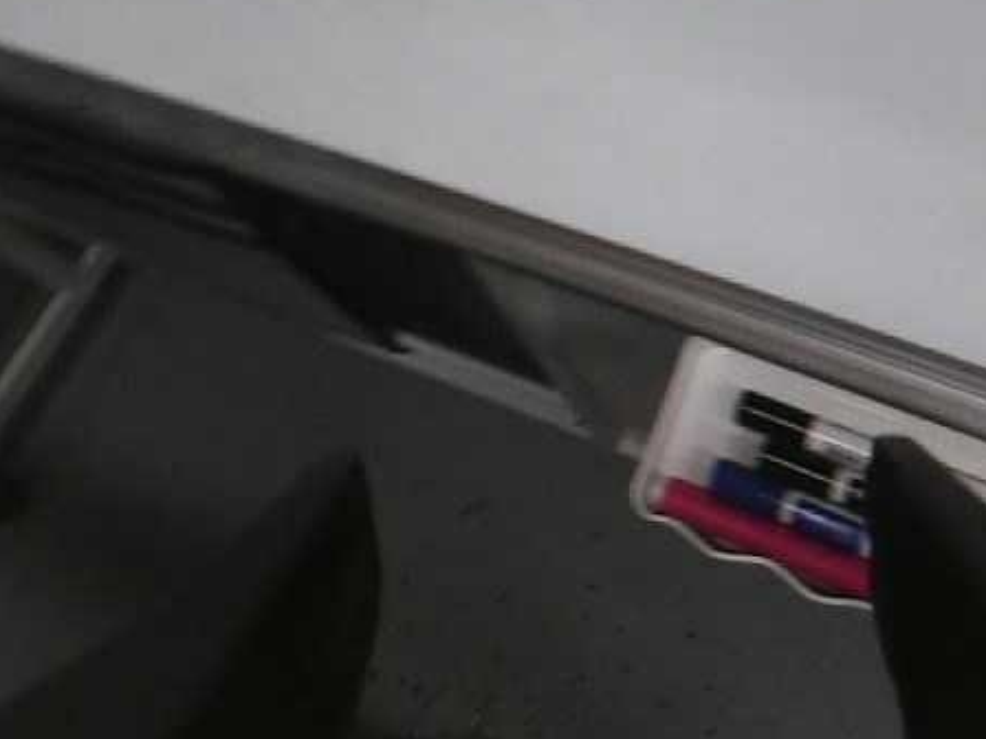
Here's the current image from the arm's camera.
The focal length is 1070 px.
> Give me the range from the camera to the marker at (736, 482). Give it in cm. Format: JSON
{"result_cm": 43.8}
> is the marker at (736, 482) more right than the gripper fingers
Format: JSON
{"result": true}
